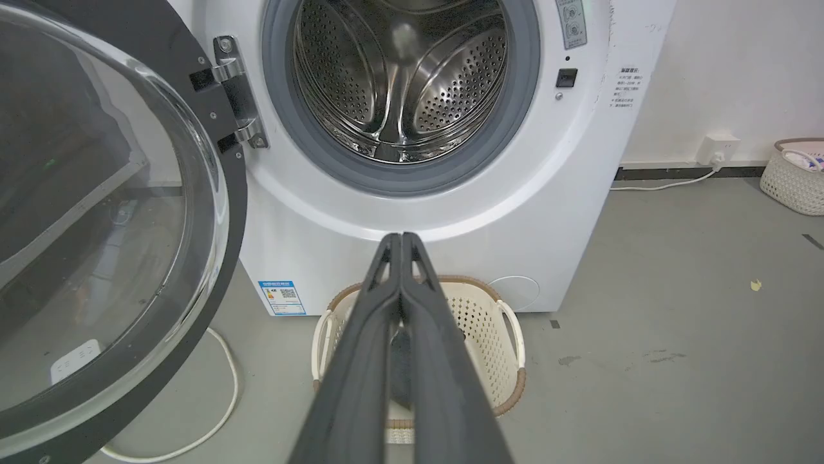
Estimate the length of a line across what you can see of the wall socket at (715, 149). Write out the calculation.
Actual size ≈ 11.0 cm
Edge pixels: (698, 149), (736, 149)
Size in pixels = 736 - 698 = 38 px
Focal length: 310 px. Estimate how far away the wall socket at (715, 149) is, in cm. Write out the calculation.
Distance = focal length * actual size / size in pixels = 310 * 11.0 / 38 = 89.7 cm
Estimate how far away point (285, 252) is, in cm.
54.2
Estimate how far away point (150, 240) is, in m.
0.319
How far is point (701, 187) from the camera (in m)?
0.990
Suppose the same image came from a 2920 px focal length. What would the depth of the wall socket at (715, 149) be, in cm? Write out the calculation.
Distance = focal length * actual size / size in pixels = 2920 * 11.0 / 38 = 845.3 cm
